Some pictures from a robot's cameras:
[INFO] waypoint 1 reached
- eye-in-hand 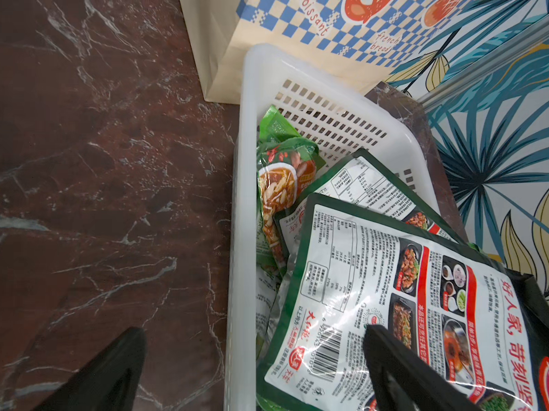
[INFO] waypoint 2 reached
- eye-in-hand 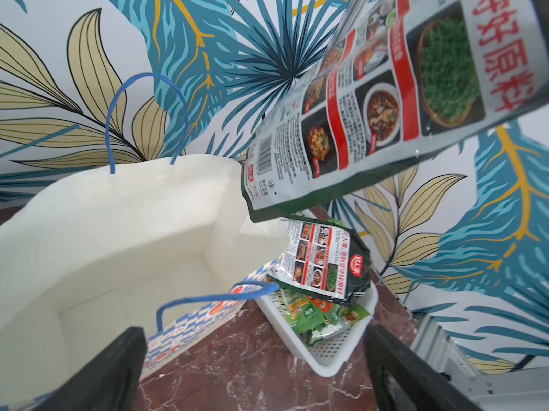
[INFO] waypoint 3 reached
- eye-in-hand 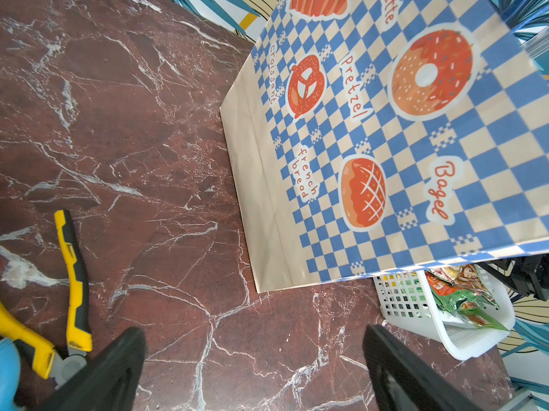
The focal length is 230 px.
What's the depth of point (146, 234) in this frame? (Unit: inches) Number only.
9.9
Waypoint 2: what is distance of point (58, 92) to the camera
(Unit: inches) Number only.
14.4
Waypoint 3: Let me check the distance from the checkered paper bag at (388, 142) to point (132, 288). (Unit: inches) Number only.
10.4
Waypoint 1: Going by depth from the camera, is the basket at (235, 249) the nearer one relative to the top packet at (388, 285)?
yep
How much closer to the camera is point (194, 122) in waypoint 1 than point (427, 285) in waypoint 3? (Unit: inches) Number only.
3.0
